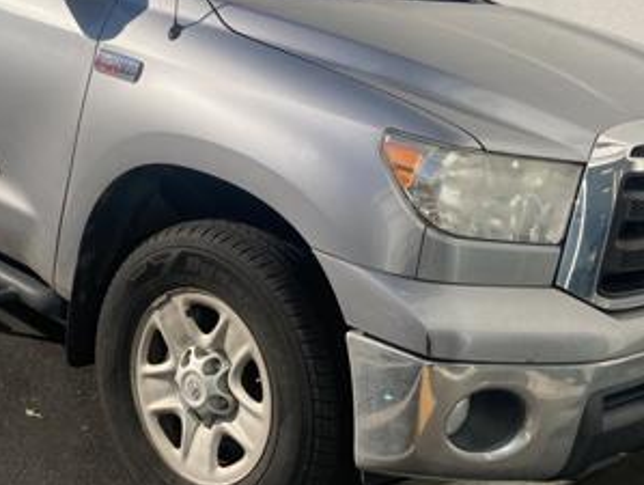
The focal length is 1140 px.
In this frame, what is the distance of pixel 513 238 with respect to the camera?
261cm

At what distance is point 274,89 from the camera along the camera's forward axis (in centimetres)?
272

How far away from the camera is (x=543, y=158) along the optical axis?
103 inches

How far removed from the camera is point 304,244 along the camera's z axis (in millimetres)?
2769

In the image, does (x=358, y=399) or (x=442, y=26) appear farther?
(x=442, y=26)

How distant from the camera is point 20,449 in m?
3.43

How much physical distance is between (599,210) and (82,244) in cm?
140

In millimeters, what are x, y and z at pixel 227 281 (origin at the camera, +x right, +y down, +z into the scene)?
(-232, 94, 2783)

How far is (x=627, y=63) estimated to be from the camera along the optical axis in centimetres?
335

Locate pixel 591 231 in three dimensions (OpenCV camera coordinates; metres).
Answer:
(0.60, -0.03, 2.66)

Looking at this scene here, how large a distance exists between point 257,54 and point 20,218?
99 centimetres

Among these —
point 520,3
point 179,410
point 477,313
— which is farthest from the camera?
point 520,3

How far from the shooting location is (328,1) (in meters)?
3.31

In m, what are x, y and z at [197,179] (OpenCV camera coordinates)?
(-0.33, -0.17, 3.00)

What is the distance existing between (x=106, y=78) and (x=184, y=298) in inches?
25.2

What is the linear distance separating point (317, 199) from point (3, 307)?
2220 mm

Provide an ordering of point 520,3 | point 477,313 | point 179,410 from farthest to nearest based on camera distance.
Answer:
point 520,3 > point 179,410 > point 477,313

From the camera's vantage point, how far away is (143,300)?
302cm

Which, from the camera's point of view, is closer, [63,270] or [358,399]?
[358,399]

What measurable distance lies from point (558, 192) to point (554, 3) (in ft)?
9.89

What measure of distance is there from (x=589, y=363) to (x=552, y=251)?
0.26 m

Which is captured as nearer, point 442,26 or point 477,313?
point 477,313

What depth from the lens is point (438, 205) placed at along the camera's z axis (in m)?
2.55
